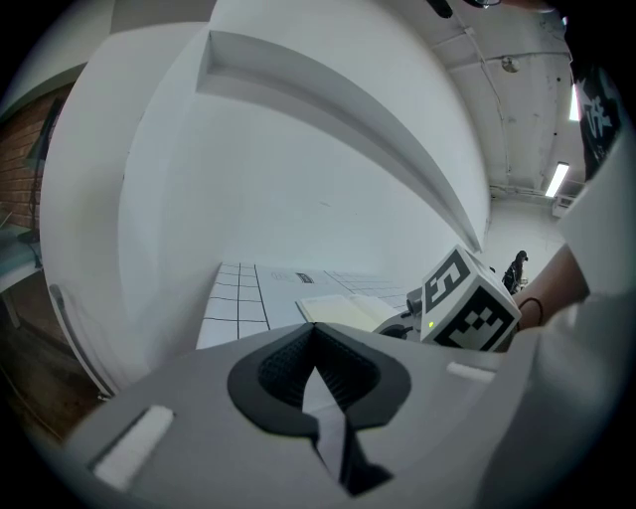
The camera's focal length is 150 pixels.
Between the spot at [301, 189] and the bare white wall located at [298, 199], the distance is 3.9 centimeters.
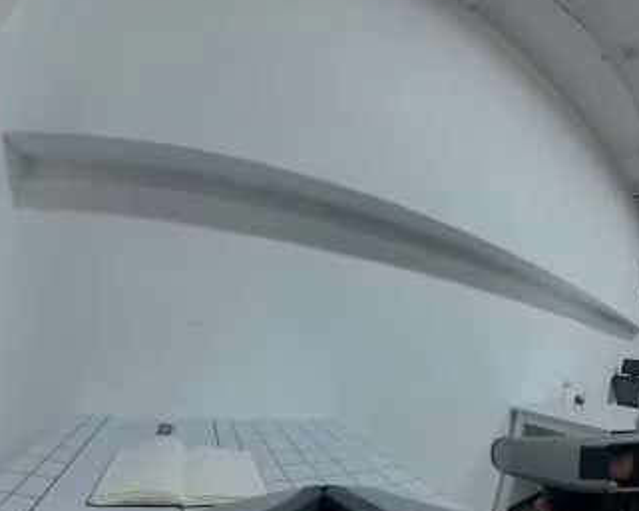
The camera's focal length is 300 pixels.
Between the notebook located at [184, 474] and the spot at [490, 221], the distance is 134.3 centimeters.
